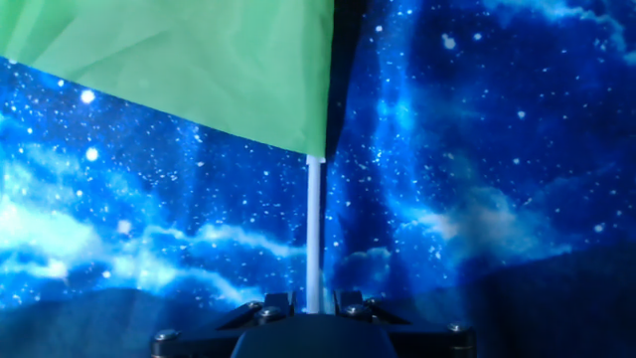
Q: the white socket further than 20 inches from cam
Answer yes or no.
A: No white socket visible.
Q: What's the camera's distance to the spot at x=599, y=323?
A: 10.4 inches.
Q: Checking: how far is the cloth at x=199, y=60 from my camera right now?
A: 11.5 inches.
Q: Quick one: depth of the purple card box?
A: Not in this picture.
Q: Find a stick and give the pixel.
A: x=313, y=229
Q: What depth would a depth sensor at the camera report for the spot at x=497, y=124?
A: 10.9 inches.
